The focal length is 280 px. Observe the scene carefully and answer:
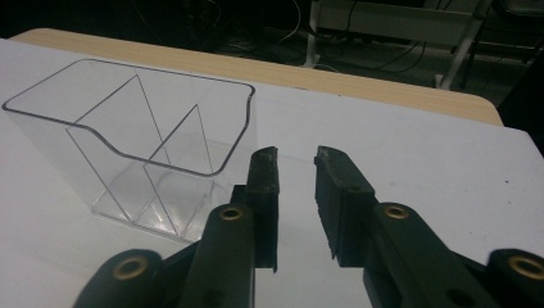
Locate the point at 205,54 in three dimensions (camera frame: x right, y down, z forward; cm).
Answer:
(-10.8, -16.4, 46.1)

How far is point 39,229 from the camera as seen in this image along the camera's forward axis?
0.211 metres

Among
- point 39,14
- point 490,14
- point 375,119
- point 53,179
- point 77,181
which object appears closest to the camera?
point 77,181

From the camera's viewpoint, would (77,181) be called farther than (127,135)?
No

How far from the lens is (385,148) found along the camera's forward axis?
0.274 meters

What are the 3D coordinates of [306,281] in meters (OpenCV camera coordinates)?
(0.023, 0.085, 0.185)

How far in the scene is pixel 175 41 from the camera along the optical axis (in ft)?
4.993

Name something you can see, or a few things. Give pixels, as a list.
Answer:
- container [141, 148]

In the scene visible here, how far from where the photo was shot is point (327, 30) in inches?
63.25

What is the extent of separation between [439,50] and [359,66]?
0.567 metres

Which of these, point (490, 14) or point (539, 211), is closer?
point (539, 211)

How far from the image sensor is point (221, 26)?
1846 mm

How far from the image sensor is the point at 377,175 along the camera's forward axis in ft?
0.819

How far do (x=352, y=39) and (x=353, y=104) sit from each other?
5.856 ft

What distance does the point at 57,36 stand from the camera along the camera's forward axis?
0.518 m

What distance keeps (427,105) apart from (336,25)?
126.2 cm

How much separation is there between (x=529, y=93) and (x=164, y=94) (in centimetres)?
118.7

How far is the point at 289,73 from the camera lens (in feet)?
1.354
